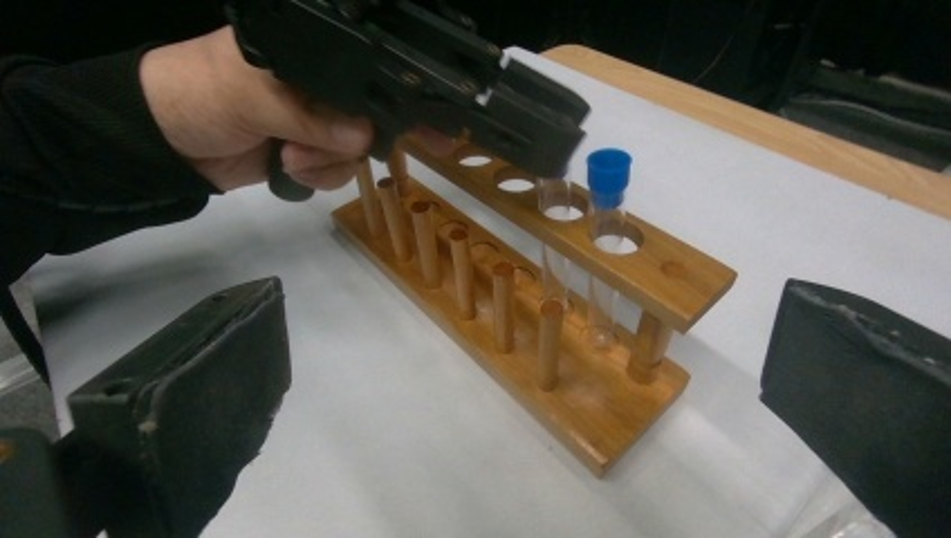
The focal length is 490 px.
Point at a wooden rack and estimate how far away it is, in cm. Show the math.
Pixel: (595, 391)
Opposite edges: (434, 154), (681, 389)
Span in pixels = √((681 − 434)² + (389 − 154)²) = 341 px
Real span ≈ 16.9 cm
Distance = focal length × real span ÷ span in pixels = 490 × 16.9 ÷ 341 = 24.3 cm
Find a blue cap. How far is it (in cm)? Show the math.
Pixel: (608, 162)
Opposite edges: (610, 149), (610, 207)
Span in pixels = 207 − 149 = 58 px
Real span ≈ 2.2 cm
Distance = focal length × real span ÷ span in pixels = 490 × 2.2 ÷ 58 = 18.6 cm
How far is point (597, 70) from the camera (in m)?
0.564
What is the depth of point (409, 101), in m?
0.169
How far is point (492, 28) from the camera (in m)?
1.386
